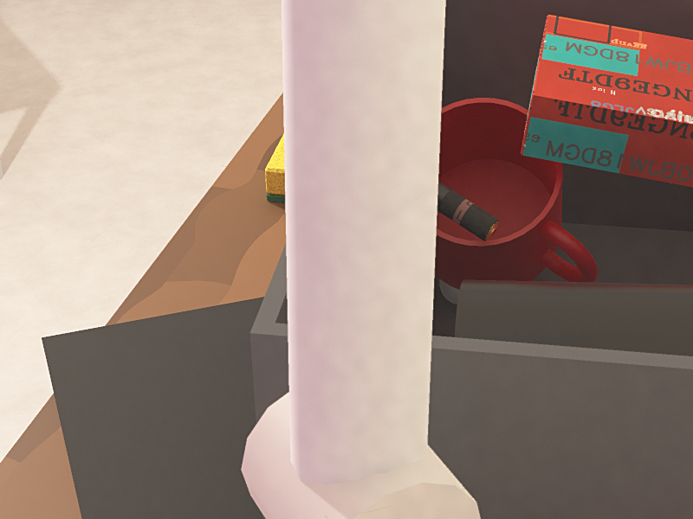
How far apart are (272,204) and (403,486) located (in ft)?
1.85

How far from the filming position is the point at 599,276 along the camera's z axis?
936 mm

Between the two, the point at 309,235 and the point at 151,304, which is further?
the point at 151,304

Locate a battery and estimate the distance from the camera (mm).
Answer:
[465, 213], 805 mm

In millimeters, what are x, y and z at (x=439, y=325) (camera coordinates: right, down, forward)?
(57, 40, 892)

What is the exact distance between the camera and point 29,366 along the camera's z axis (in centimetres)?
219.2

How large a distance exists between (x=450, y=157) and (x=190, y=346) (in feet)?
0.64

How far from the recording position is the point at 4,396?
2129 mm

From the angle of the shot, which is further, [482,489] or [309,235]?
[482,489]

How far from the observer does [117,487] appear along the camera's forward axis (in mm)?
776

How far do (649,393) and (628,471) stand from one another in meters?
0.04

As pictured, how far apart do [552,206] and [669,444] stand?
0.24 m

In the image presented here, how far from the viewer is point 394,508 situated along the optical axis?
0.49 m

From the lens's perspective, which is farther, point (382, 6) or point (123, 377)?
point (123, 377)

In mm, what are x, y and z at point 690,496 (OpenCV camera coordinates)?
(142, 98, 603)

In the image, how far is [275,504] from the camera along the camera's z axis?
1.693 feet

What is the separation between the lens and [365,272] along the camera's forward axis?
448mm

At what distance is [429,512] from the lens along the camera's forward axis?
495mm
